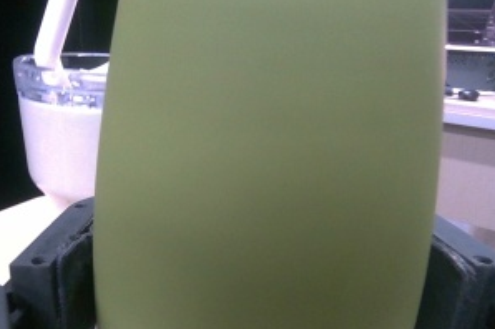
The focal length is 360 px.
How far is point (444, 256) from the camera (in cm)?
7.3
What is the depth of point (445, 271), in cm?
7.2
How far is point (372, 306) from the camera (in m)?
0.061
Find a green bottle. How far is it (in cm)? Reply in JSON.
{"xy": [269, 145], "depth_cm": 5.4}
